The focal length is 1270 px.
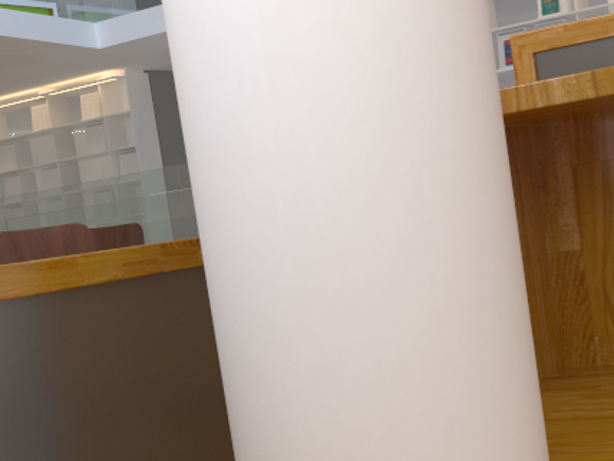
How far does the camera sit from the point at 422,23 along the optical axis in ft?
5.10

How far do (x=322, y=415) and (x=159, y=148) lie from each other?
37.4ft

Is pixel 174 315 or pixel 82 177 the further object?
pixel 82 177

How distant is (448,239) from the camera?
1.55 meters

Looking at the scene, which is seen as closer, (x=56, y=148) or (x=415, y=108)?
(x=415, y=108)

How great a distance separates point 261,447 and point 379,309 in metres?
0.25

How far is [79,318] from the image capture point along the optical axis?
6.34 ft

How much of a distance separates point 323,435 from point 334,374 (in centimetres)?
8

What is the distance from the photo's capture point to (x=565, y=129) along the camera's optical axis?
9.16 ft

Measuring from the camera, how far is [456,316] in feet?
5.08

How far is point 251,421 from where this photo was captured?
1.62 m

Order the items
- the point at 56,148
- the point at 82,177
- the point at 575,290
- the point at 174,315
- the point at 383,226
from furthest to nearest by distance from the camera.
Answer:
the point at 82,177, the point at 56,148, the point at 575,290, the point at 174,315, the point at 383,226

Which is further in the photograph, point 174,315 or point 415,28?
point 174,315

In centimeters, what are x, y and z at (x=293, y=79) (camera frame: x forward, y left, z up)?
(153, 2, 18)

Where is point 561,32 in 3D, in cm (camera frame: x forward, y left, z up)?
(282, -56, 43)

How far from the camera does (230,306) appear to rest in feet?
5.34

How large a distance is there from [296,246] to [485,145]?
0.91ft

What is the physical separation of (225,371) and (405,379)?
27 cm

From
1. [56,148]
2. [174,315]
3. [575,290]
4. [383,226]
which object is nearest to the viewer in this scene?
[383,226]

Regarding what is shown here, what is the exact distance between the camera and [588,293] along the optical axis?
279 cm

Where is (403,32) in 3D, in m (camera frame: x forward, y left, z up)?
(1.54, -0.12, 0.24)

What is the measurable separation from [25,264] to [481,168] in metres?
0.68

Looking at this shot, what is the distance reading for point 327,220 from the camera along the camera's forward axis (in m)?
1.53
